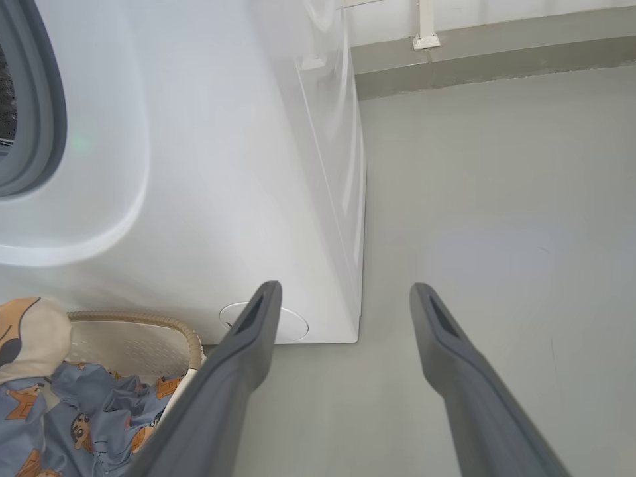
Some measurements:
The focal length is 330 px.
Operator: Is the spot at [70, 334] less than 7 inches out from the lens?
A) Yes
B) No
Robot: B)
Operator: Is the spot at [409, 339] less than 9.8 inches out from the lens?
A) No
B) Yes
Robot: A)
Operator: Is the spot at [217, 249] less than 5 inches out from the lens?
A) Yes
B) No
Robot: B)
